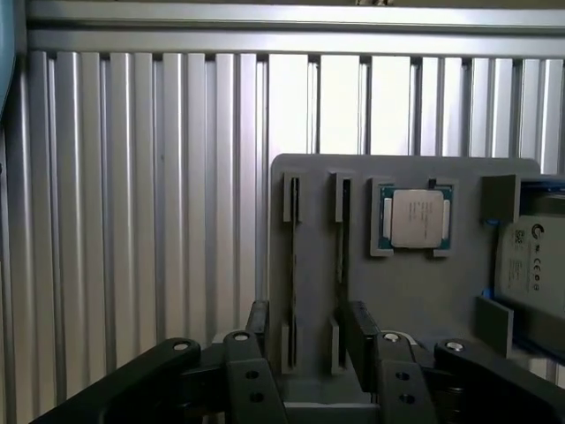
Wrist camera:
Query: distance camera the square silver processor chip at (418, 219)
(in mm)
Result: 251 mm
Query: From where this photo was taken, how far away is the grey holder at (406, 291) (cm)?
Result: 26.8 cm
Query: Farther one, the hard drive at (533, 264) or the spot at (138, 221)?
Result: the spot at (138, 221)
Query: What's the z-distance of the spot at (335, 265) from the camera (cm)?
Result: 26.6 cm
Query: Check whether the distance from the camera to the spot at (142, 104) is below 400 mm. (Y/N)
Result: Y
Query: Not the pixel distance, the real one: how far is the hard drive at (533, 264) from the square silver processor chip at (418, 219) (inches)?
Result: 3.0 in
